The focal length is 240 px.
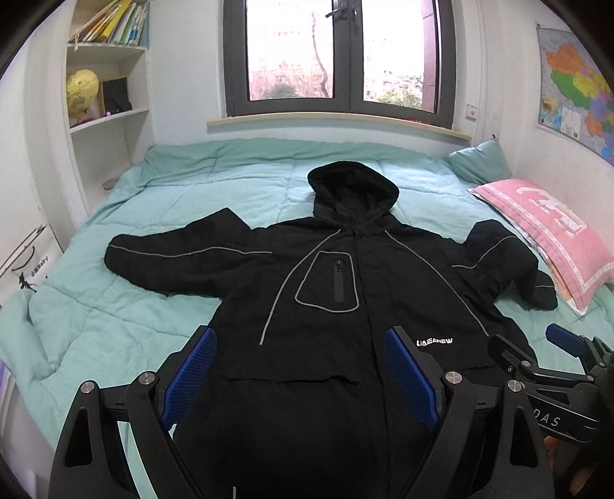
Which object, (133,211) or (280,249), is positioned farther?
(133,211)

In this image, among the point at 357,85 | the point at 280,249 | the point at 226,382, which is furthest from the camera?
the point at 357,85

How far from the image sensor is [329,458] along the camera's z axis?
198 mm

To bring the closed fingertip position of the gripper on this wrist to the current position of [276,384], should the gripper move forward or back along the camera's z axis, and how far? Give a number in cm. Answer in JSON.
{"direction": "forward", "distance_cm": 14.5}

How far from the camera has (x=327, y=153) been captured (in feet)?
3.335

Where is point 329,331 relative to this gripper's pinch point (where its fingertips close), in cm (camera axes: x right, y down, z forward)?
(4.2, 7.5, 22.0)

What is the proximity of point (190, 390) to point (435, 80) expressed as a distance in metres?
1.630

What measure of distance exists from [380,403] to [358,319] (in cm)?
14.6

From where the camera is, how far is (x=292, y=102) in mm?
1058

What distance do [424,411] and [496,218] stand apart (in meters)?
0.975

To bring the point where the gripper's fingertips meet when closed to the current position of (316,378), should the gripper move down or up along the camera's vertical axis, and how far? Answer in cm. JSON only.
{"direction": "down", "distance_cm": 12.0}

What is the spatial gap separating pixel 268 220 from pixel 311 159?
52.8 centimetres

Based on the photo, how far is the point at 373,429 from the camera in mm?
226

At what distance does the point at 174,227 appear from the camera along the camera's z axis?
2.058 feet

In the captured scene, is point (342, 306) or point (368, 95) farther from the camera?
point (368, 95)

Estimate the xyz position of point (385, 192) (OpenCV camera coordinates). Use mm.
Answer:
(252, -202, 669)

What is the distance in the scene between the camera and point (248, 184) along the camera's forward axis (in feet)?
2.747

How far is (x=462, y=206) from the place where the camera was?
74.5cm

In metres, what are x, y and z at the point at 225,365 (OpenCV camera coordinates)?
(-0.103, 0.144, 0.291)

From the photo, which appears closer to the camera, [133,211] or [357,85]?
[133,211]

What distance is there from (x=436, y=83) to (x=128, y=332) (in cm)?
172.0

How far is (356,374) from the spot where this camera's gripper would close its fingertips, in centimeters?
21.1

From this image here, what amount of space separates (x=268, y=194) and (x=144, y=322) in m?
0.553

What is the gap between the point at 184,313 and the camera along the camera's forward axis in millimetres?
389

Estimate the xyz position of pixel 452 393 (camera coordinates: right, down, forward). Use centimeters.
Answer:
(5.2, 4.6, 6.0)

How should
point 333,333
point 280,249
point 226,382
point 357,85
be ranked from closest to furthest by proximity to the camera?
point 226,382 < point 333,333 < point 280,249 < point 357,85

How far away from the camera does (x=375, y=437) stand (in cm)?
21.7
